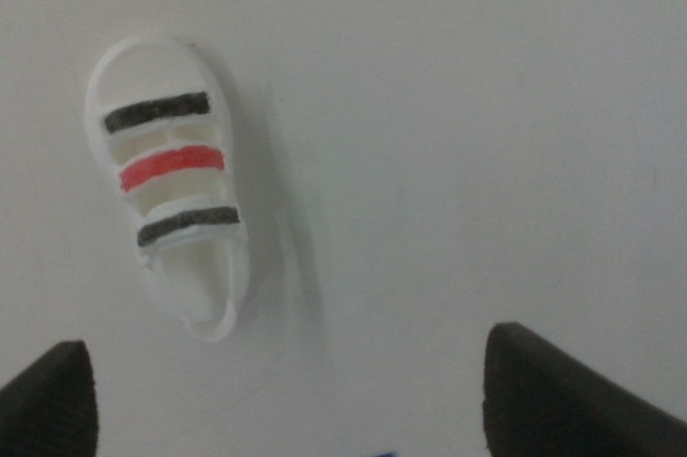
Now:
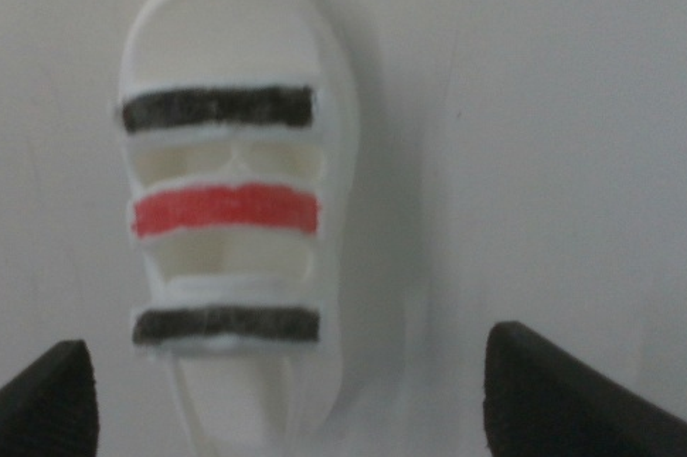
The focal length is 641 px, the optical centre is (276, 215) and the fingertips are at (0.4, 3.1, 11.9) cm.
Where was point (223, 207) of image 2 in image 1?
[174, 161]
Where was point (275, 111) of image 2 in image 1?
[190, 107]
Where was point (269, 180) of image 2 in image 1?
[195, 143]
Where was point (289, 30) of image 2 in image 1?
[183, 65]
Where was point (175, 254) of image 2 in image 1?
[151, 195]
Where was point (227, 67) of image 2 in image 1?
[156, 89]
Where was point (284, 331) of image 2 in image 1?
[221, 219]
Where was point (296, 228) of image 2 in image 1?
[214, 167]
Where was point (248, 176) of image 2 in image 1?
[183, 143]
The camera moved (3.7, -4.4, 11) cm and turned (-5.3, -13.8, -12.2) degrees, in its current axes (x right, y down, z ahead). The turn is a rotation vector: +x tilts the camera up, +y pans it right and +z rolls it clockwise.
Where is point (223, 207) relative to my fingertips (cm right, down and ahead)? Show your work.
In image 1: (174, 161)
Lens distortion: small
Corrected for the turn = (174, 161) rotated by (5.3, 13.8, 12.2) degrees = (348, 97)
Disparity in x = 348 - 223 = 125 px
Pixels from centre = 348 - 276 = 72 px
Depth = (focal length * move right - pixels from centre * move ahead) / disparity = (641 * 3.7 - 72 * 11) / 125 = (2371.7 - 792) / 125 = 1579.7 / 125 = 12.6 cm
Right of the camera = (x - centre x) * depth / focal length = (223 - 276) * 12.6 / 641 = -1.0 cm
Down from the camera = (y - centre y) * depth / focal length = (207 - 215) * 12.6 / 641 = -0.2 cm
Offset = (right, down, depth) - fingertips = (-1.0, -0.2, 12.6) - (0.4, 3.1, 11.9) = (-1.4, -3.3, 0.7) cm
Between the fingers? no
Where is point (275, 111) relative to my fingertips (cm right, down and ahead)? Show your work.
In image 1: (190, 107)
Lens distortion: small
Corrected for the turn = (190, 107) rotated by (5.3, 13.8, 12.2) degrees = (376, 45)
Disparity in x = 376 - 275 = 101 px
Pixels from centre = 376 - 276 = 100 px
Depth = (focal length * move right - pixels from centre * move ahead) / disparity = (641 * 3.7 - 100 * 11) / 101 = (2371.7 - 1100) / 101 = 1271.7 / 101 = 12.6 cm
Right of the camera = (x - centre x) * depth / focal length = (275 - 276) * 12.6 / 641 = 0.0 cm
Down from the camera = (y - centre y) * depth / focal length = (111 - 215) * 12.6 / 641 = -2.0 cm
Offset = (right, down, depth) - fingertips = (0.0, -2.0, 12.6) - (0.4, 3.1, 11.9) = (-0.4, -5.1, 0.7) cm
Between the fingers? no
